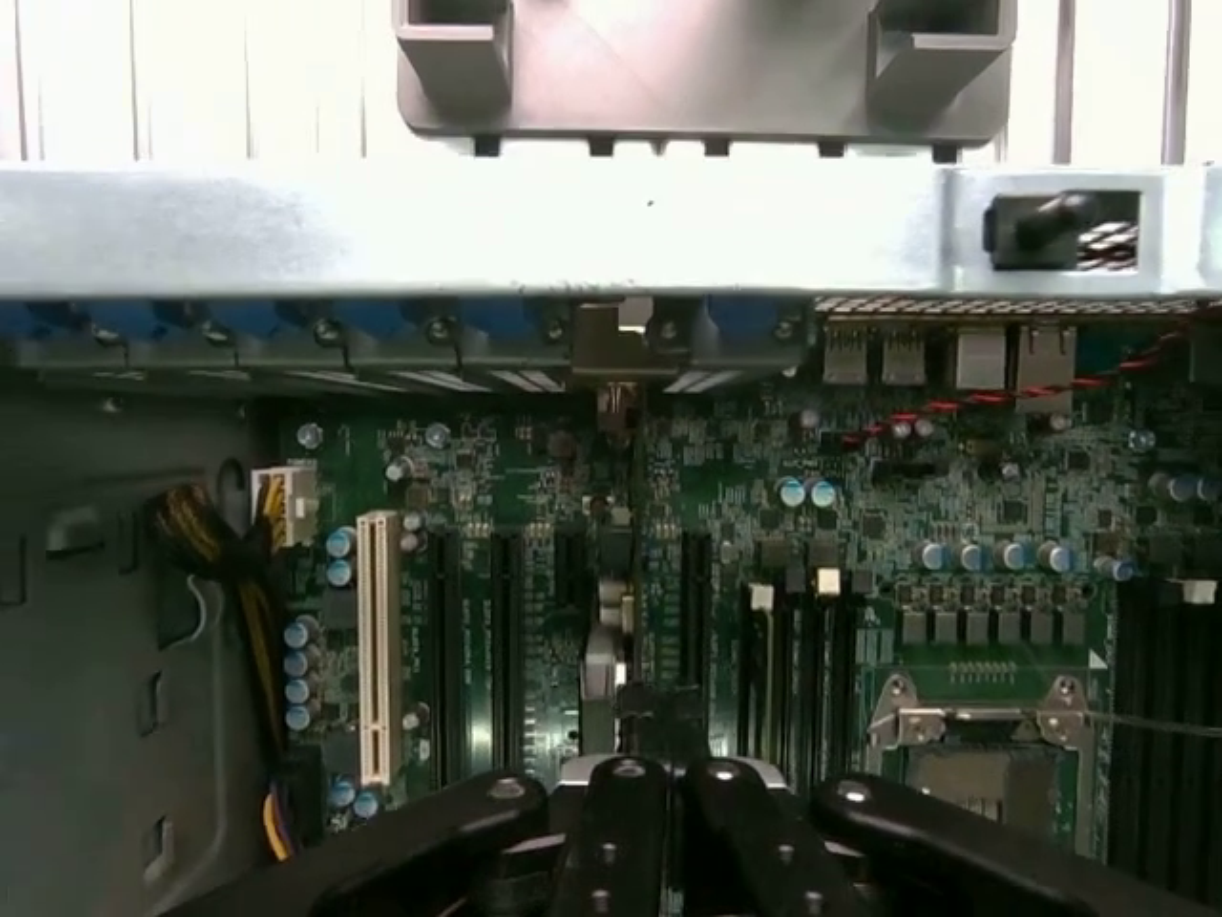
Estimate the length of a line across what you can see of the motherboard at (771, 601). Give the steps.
Real span: about 27.1 cm
Edges: (289, 585), (1115, 614)
Span in pixels = sqrt((1115 - 289)^2 + (614 - 585)^2) = 827 px
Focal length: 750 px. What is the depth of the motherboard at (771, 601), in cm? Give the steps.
Depth = focal length * real span / span in pixels = 750 * 27.1 / 827 = 24.6 cm
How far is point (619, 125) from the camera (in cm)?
25.3
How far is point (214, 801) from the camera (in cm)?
21.8
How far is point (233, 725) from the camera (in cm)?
22.9
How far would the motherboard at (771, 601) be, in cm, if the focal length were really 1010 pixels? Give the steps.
Depth = focal length * real span / span in pixels = 1010 * 27.1 / 827 = 33.1 cm
